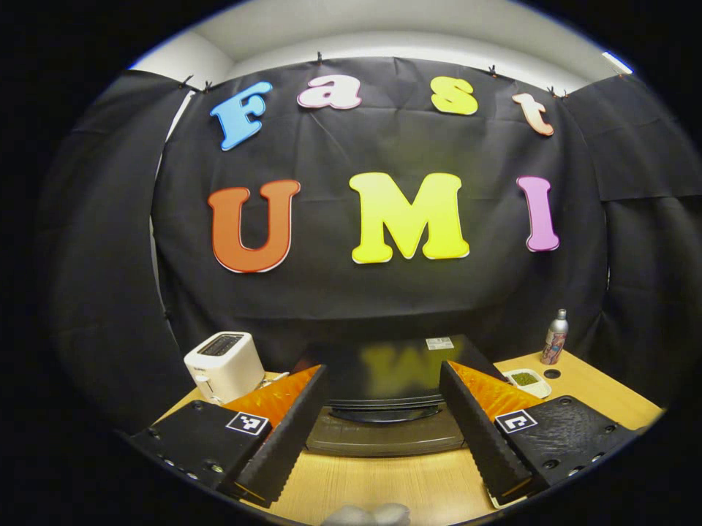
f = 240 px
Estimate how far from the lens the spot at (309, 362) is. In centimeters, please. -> 35.1 cm from the camera.
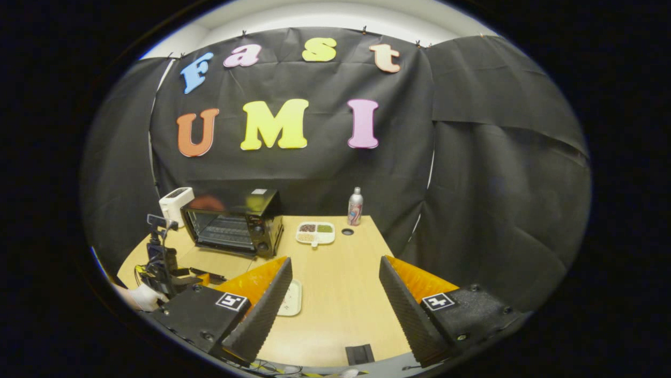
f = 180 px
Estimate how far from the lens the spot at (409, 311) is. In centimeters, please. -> 6.6 cm from the camera.
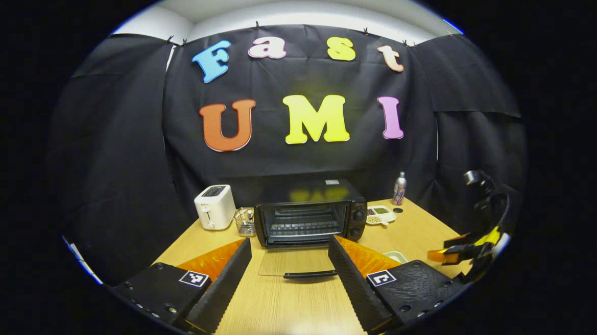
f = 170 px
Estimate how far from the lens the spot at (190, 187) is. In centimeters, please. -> 78.5 cm from the camera.
